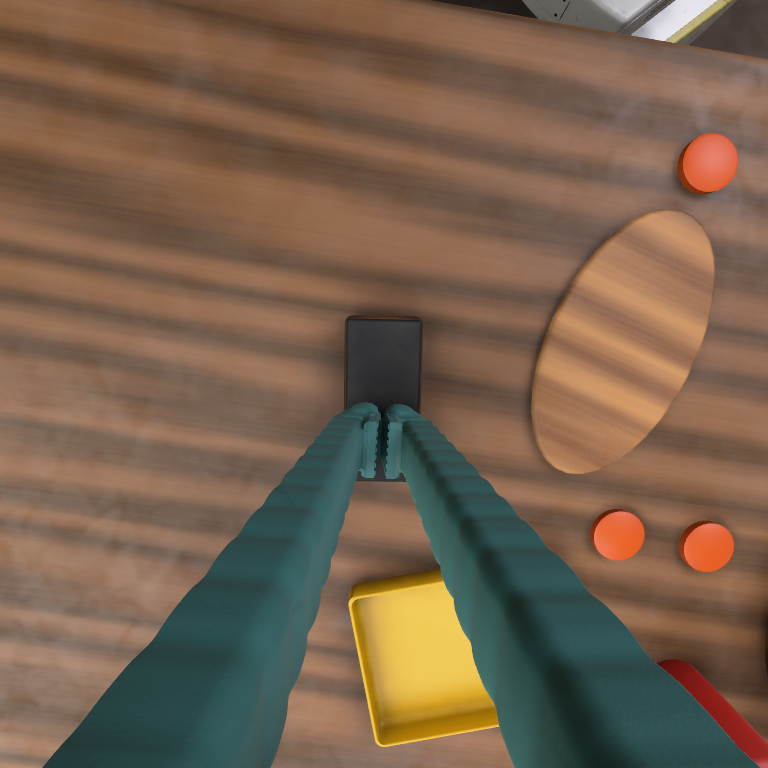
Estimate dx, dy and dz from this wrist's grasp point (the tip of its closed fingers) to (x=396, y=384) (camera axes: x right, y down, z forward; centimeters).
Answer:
(1.2, -3.9, 1.0)

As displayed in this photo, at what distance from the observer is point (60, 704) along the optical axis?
14.50 inches

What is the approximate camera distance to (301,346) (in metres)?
0.340

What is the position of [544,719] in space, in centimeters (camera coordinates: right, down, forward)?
(2.8, 5.8, 7.2)

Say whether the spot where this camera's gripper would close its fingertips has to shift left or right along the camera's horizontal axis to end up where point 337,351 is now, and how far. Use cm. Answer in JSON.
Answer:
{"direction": "left", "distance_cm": 3.6}

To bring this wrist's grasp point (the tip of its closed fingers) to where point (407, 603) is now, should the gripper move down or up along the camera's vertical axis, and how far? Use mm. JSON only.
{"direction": "down", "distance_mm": 152}

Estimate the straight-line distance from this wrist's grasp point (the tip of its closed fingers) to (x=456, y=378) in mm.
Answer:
88

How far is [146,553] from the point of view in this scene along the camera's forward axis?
1.166 ft

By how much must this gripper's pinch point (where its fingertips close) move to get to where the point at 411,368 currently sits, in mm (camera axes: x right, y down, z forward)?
(23, -51, 9)

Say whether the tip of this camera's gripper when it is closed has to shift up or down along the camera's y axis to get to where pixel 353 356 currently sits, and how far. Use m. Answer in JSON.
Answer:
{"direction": "up", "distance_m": 0.059}

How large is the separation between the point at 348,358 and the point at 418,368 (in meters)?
0.053

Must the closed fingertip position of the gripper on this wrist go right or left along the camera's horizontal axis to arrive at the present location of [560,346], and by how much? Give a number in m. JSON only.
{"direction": "right", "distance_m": 0.145}

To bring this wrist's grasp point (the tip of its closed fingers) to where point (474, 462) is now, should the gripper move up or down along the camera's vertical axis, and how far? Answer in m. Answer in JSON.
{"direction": "down", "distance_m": 0.028}

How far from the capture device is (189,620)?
0.078 meters

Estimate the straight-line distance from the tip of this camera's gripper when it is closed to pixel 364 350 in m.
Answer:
0.065

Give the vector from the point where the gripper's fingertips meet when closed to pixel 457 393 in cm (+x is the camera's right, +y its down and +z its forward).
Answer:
(6.3, -3.1, 4.6)

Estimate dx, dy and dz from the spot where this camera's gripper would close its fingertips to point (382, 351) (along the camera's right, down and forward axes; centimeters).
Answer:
(0.1, -6.3, 0.7)

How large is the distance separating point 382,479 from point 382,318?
122mm

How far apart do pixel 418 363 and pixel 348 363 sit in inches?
2.05

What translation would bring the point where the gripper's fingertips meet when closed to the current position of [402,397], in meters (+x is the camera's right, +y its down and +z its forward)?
(0.016, -0.029, 0.011)
